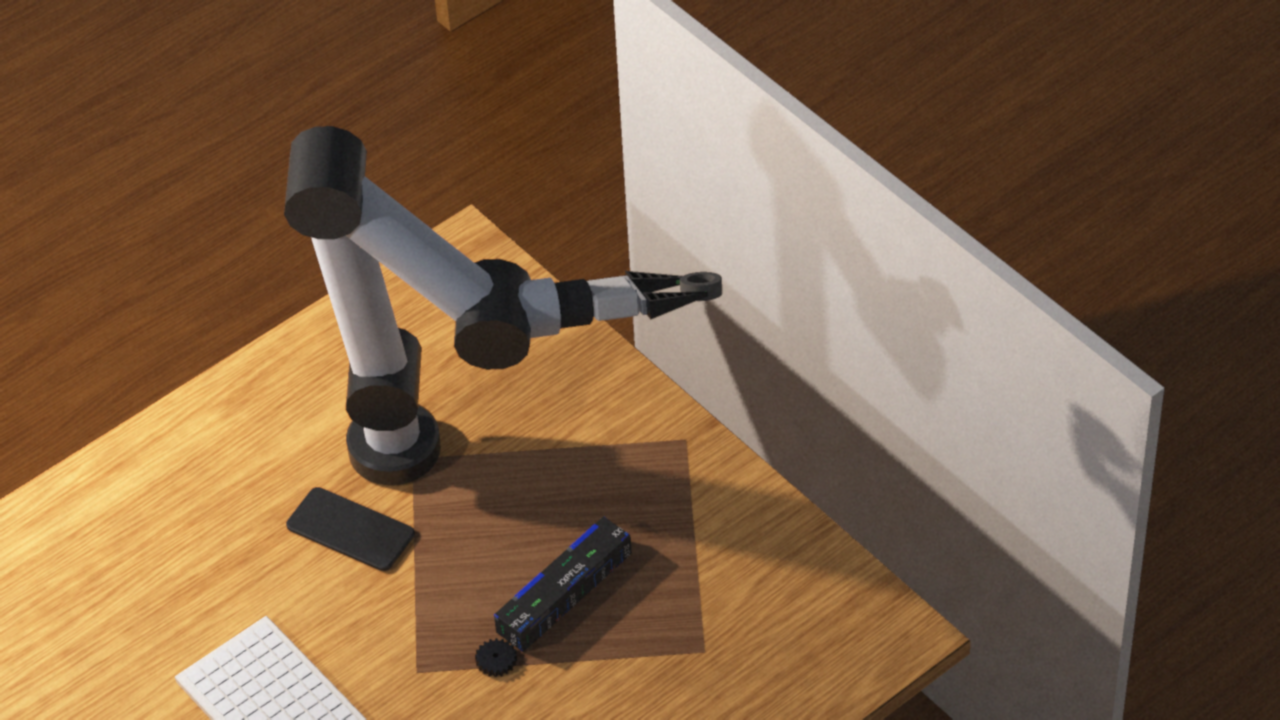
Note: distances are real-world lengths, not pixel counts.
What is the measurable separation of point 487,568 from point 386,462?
0.609 feet

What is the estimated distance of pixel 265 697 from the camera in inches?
148.94

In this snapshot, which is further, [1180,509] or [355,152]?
[1180,509]

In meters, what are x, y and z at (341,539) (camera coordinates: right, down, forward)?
(-0.353, 0.212, 3.936)

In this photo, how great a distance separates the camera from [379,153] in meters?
5.343

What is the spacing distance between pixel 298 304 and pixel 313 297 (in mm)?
26

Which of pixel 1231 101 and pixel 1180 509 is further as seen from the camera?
pixel 1231 101

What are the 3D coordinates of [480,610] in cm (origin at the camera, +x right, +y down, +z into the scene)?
(-18.5, 29.1, 387.1)

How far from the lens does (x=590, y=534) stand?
12.763ft

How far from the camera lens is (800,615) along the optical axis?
384.9cm

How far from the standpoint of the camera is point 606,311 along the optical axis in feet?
12.287

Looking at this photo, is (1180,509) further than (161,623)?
Yes

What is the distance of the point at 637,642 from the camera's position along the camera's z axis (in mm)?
3833

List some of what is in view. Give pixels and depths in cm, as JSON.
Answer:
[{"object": "box", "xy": [562, 584], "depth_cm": 384.5}]

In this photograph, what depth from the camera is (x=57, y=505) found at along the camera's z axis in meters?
3.997

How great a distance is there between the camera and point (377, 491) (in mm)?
3992

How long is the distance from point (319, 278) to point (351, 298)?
141.3 centimetres

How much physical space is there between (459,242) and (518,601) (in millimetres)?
606
